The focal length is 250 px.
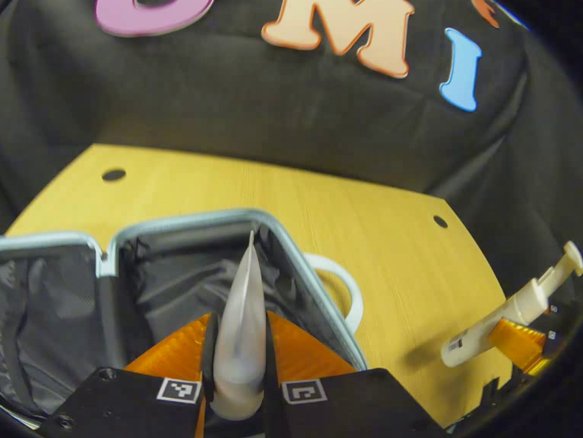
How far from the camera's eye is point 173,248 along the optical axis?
0.291 metres

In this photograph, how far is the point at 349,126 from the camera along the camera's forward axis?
0.500 m

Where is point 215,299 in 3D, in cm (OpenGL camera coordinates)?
(-9.2, -11.7, -28.4)

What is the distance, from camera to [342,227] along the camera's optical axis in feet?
1.575

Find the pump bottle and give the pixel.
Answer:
(507, 311)

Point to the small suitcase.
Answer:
(21, 239)

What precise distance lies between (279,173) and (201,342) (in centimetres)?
49.9

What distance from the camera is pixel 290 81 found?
1.331ft

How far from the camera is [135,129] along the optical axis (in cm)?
43.6

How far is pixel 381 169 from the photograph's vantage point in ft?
1.946

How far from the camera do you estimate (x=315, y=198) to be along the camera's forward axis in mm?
526

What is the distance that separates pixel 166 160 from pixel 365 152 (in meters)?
0.463

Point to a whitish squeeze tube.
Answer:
[238, 310]

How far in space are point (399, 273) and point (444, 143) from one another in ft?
1.365

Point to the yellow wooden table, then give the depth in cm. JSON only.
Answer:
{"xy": [306, 195], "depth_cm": 52.4}

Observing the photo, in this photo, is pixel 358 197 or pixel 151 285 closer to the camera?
pixel 151 285

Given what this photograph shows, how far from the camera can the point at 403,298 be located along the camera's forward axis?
380mm

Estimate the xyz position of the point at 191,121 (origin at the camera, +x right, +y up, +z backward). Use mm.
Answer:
(-203, 236, -449)

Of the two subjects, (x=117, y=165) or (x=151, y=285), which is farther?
(x=117, y=165)

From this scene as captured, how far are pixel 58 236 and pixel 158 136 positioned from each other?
1.195ft

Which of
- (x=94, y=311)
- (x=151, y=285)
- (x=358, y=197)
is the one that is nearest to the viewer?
(x=94, y=311)
